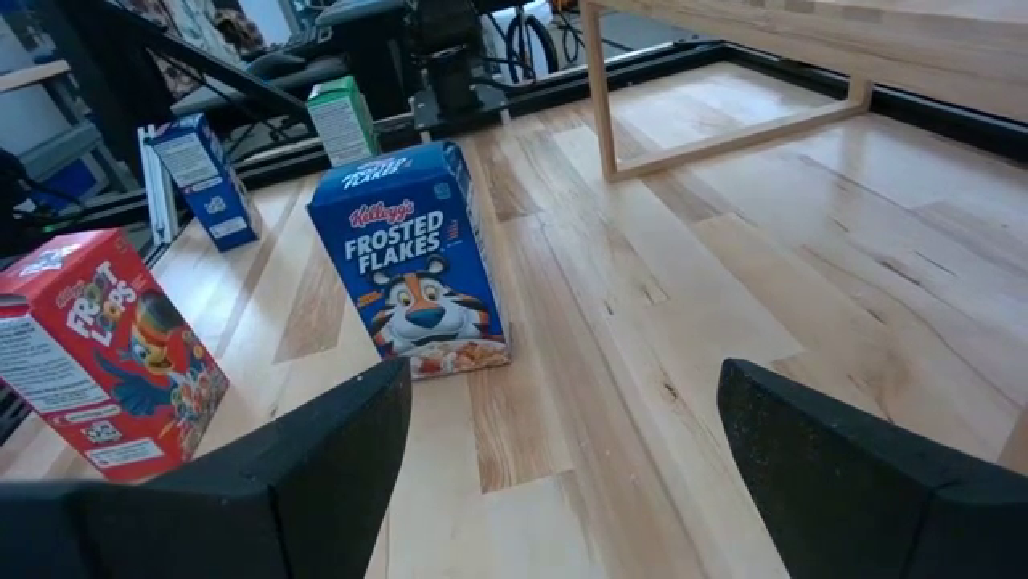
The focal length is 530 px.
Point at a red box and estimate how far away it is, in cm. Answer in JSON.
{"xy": [108, 364], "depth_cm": 25.9}
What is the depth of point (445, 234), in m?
0.261
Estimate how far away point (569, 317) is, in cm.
32.8
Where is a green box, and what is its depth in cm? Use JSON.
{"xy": [338, 105], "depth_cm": 47.6}
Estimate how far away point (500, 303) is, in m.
0.307
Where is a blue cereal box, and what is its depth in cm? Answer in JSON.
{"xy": [394, 211], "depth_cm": 25.2}
